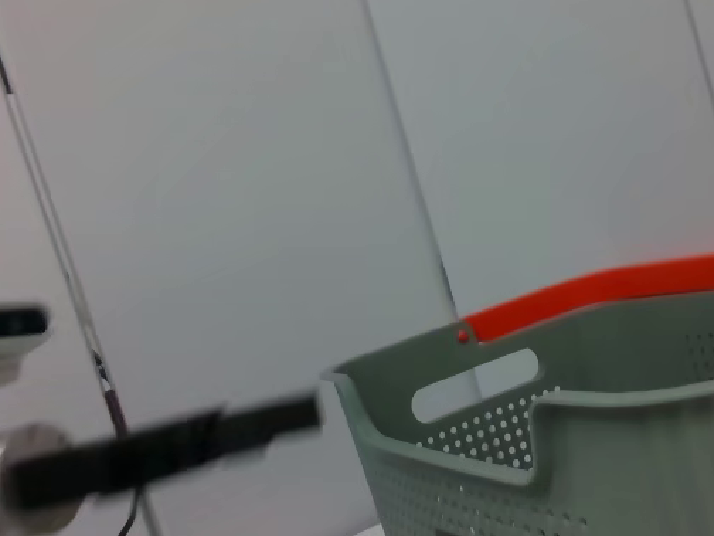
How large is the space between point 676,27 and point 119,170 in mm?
501

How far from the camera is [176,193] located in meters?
0.829

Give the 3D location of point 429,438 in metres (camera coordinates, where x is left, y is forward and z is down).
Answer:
(-0.053, 0.623, 0.124)

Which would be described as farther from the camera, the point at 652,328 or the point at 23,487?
the point at 652,328

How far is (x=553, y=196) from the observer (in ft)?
2.394

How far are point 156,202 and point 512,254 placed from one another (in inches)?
13.41

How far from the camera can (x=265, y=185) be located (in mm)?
859

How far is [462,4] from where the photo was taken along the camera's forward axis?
773mm

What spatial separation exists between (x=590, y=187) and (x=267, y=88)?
13.72 inches

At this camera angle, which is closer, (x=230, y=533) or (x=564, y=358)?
(x=564, y=358)

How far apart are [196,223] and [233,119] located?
11.0 cm

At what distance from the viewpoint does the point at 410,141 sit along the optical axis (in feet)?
2.971

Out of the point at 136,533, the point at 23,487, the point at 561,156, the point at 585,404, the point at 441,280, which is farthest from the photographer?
the point at 441,280

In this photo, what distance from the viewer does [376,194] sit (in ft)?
2.945

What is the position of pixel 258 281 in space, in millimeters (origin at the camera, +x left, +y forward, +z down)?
(97, 851, 13)

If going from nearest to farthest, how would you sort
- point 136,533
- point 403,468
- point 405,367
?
point 403,468, point 405,367, point 136,533

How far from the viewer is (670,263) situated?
605 millimetres

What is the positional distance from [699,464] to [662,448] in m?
0.012

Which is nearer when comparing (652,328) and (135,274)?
(652,328)

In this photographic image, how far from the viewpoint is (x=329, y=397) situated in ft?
2.842

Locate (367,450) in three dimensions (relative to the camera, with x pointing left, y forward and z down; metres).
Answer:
(-0.007, 0.528, 0.112)

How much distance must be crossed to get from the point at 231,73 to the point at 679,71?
1.442 ft

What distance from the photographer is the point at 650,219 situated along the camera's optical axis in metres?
0.639
